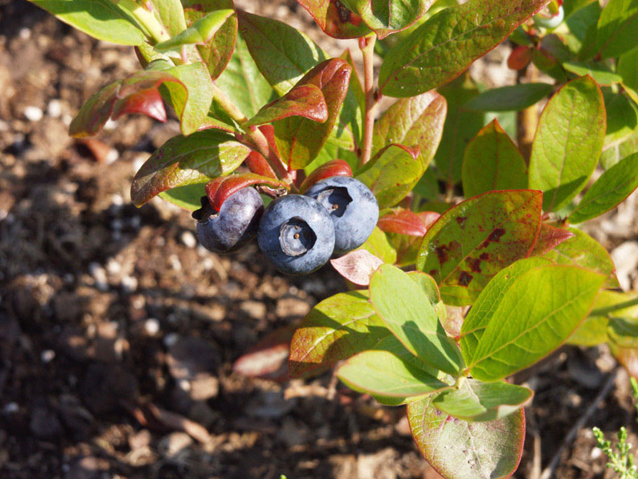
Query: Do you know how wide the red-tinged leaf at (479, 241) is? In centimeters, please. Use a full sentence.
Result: The real width of the red-tinged leaf at (479, 241) is roughly 1.6 centimeters.
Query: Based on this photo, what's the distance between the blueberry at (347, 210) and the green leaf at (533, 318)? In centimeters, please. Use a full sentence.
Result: The straight-line distance between the blueberry at (347, 210) and the green leaf at (533, 318) is 4.1 centimeters.
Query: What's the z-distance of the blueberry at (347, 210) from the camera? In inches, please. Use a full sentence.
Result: The camera sees the blueberry at (347, 210) at a depth of 6.8 inches.
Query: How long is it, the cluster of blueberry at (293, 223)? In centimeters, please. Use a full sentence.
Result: The estimated length of the cluster of blueberry at (293, 223) is 3.5 centimeters.
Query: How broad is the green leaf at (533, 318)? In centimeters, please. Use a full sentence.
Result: A grasp on the green leaf at (533, 318) requires a jaw opening of about 1.6 centimeters.
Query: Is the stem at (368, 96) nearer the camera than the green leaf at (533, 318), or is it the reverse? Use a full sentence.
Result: From the camera's viewpoint, the closer of the stem at (368, 96) and the green leaf at (533, 318) is the green leaf.
